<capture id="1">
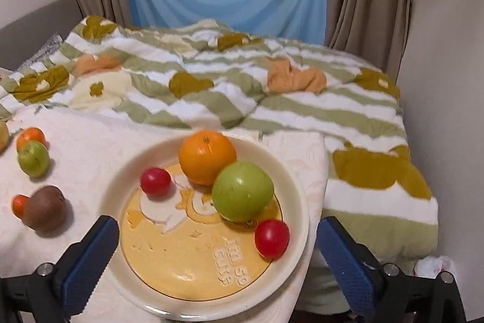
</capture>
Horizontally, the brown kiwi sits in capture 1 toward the left.
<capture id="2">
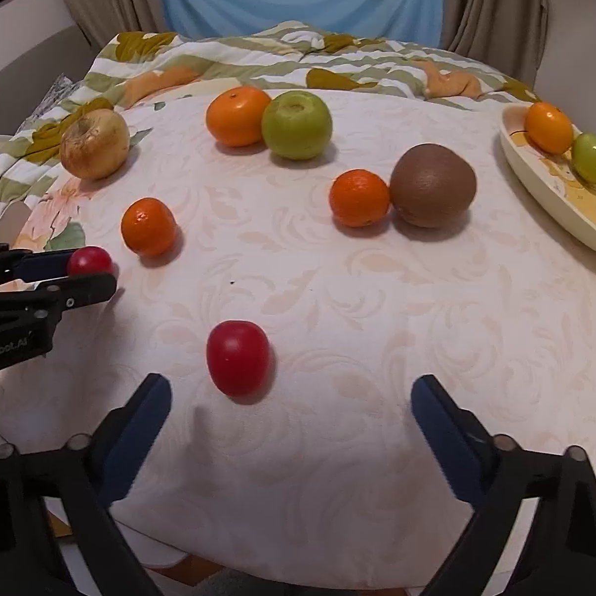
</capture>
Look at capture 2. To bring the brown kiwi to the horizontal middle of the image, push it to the left.
